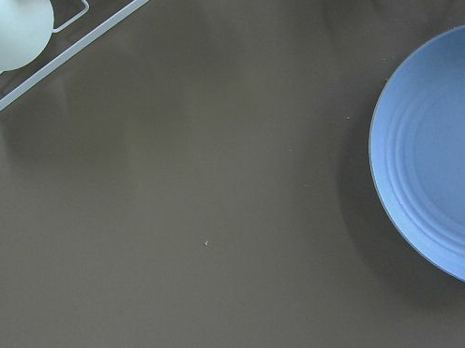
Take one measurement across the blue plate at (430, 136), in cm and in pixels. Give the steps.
Real span ≈ 18.5 cm
Edges: (430, 40), (430, 261)
Span in pixels = 261 - 40 = 221 px
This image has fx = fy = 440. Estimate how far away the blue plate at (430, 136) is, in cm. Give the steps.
Depth = focal length × real span / span in pixels = 440 × 18.5 / 221 = 36.8 cm
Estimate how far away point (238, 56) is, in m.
0.413
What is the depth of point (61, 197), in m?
0.416
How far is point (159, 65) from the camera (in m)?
0.420
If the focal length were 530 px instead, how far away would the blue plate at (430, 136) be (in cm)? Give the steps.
Depth = focal length × real span / span in pixels = 530 × 18.5 / 221 = 44.4 cm
